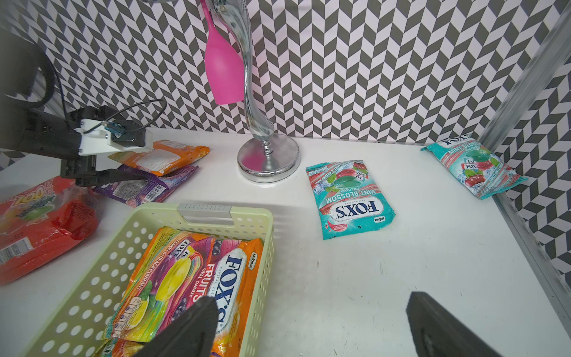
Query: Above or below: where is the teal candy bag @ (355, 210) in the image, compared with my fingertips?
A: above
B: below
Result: A
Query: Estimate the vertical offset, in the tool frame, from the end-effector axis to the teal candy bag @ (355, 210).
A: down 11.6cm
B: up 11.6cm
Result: A
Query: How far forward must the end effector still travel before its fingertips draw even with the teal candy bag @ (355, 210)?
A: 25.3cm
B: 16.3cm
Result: A
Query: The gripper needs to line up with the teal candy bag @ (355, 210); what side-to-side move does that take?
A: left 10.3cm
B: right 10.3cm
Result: B
